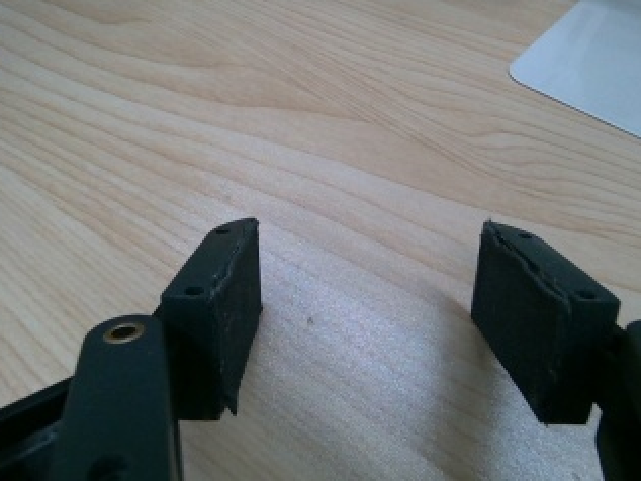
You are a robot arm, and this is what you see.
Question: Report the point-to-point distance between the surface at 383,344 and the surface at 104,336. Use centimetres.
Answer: In the real scene, the surface at 383,344 and the surface at 104,336 are separated by 6.2 centimetres, point to point.

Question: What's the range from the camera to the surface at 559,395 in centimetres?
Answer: The surface at 559,395 lies at roughly 6.9 centimetres from the camera.

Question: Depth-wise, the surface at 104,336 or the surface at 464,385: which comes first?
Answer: Between the surface at 104,336 and the surface at 464,385, the lens is nearest to the surface at 104,336.

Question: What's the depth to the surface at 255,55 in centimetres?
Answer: Along the camera's viewing axis, the surface at 255,55 is 17.1 centimetres out.

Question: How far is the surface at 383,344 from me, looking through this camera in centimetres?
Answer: The distance between the lens and the surface at 383,344 is 10.4 centimetres.

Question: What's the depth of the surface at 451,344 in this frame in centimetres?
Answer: The surface at 451,344 has a depth from the camera of 10.4 centimetres.

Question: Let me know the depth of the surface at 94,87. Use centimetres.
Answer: The camera sees the surface at 94,87 at a depth of 15.6 centimetres.

